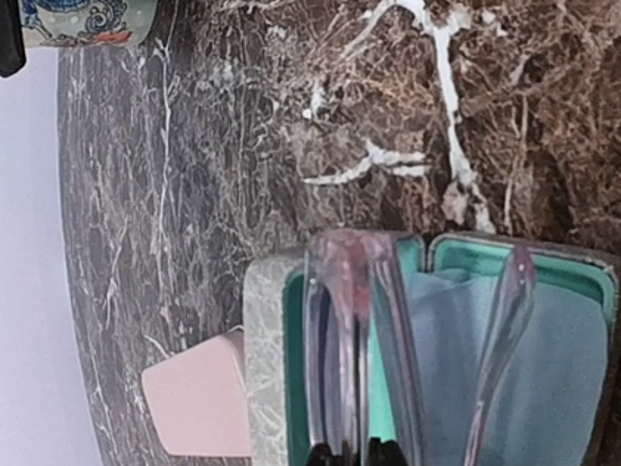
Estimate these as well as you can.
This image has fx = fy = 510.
The depth of the spot at pixel column 179, row 92 exceeds that of the spot at pixel column 280, row 33 by 8.9 centimeters.
The depth of the spot at pixel column 160, row 180 exceeds that of the spot at pixel column 540, row 165 by 21.5 centimeters.
The depth of the spot at pixel column 465, row 359 exceeds that of the spot at pixel column 606, row 78 by 2.8 centimeters.
The 3D distance between the spot at pixel column 282, row 364 and the spot at pixel column 280, row 33 comes to 17.4 centimeters.
The spot at pixel column 282, row 364 lies at roughly 12.3 centimeters from the camera.
